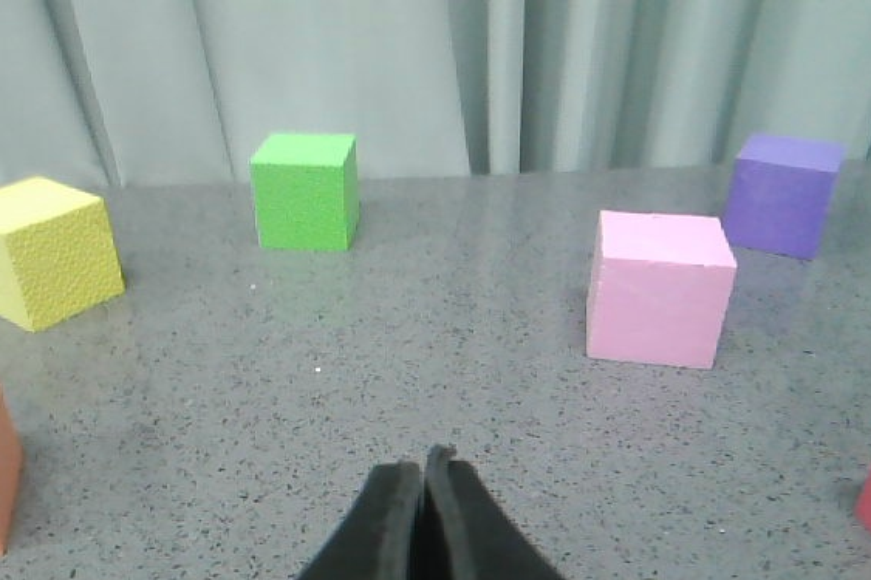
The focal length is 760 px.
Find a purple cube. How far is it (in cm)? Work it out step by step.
Location: (785, 177)
Edges: (769, 251), (794, 138)
Apparent size = sqrt((794 - 769)**2 + (251 - 138)**2) = 116 px
Actual size ~ 7.8 cm
Depth = focal length * actual size / apparent size = 760 * 7.8 / 116 = 51.1 cm
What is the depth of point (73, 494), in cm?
31.2
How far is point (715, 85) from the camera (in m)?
0.635
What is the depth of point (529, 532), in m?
0.296
